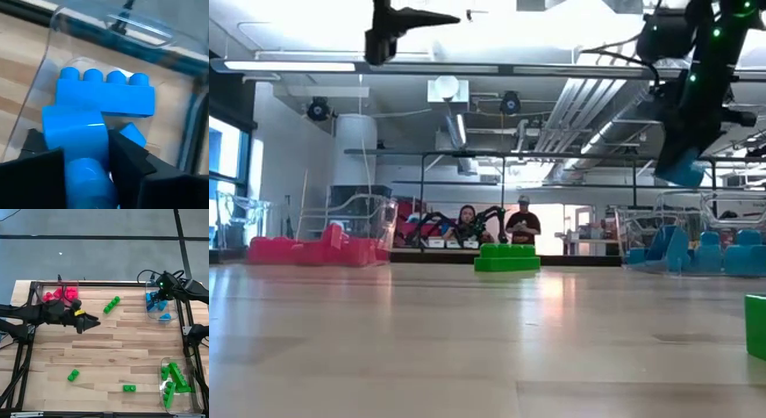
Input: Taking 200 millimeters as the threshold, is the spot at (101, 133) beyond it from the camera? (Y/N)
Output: N
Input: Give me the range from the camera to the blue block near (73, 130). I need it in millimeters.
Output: About 83 millimeters.
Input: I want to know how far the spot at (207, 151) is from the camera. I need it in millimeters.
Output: Roughly 291 millimeters from the viewpoint.
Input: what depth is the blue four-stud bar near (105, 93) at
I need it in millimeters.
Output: 248 millimeters, roughly.
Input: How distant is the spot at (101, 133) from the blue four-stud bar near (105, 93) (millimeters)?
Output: Somewhere around 163 millimeters.
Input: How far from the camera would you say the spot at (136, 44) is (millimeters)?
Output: Looks like 290 millimeters.
